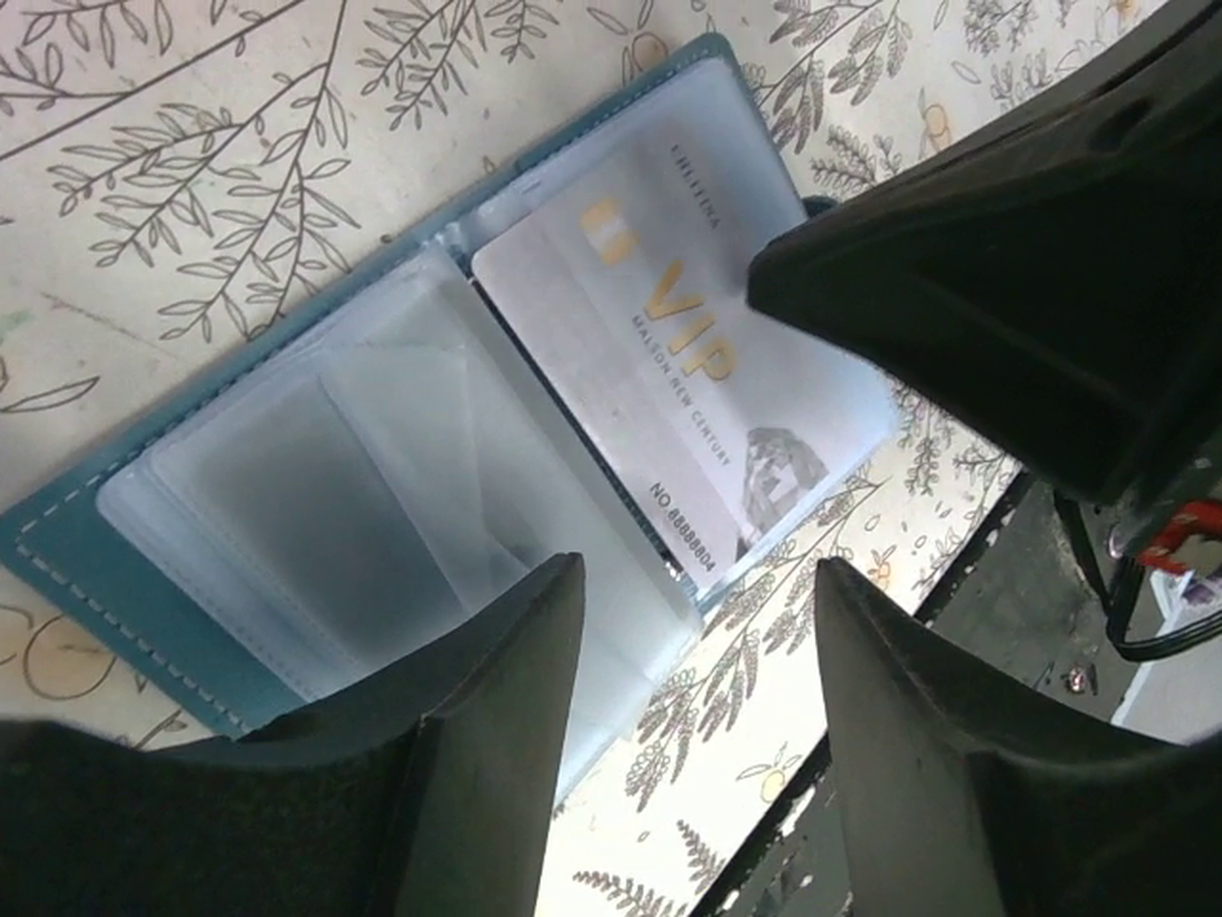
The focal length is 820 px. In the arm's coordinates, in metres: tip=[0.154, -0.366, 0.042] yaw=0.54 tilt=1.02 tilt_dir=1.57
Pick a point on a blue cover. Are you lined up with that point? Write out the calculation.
Blue cover: at (58, 545)
Going straight down, the gripper lands at: (631, 554)
Offset right in the picture ≈ -0.091 m
Offset up in the picture ≈ 0.009 m
Picture right, in the arm's axes = (cos(yaw), sin(yaw)) = (cos(0.54), sin(0.54)) = (0.858, 0.514)
Picture up, in the arm's axes = (-sin(yaw), cos(yaw)) = (-0.514, 0.858)
Move = offset right × picture right + offset up × picture up = -0.091 × (0.858, 0.514) + 0.009 × (-0.514, 0.858) = (-0.083, -0.039) m
Target = tip + move = (0.154, -0.366) + (-0.083, -0.039) = (0.071, -0.405) m
Length of the move = √((-0.083)² + (-0.039)²) = 0.092 m
Lined up (within 0.02 m)? 0.092 ≥ 0.02, so no
